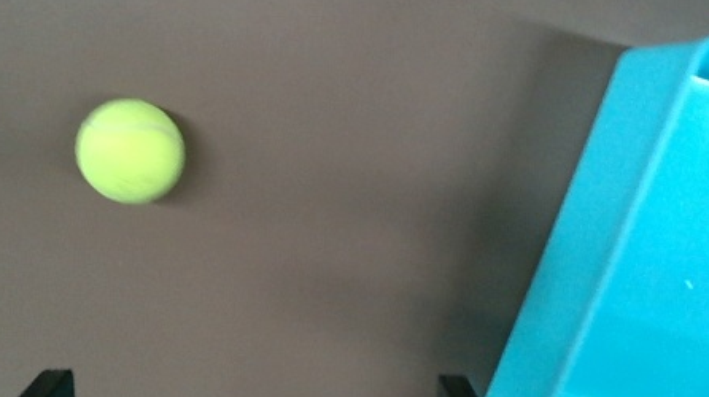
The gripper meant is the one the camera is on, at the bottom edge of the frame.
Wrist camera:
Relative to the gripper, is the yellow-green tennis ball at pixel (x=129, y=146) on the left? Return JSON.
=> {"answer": true}
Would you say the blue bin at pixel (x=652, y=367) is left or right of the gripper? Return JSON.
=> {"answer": "right"}
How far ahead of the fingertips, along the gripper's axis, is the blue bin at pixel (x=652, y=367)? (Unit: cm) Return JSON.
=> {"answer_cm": 29.9}
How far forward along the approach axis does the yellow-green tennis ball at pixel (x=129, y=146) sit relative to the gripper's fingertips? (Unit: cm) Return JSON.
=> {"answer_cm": 24.3}
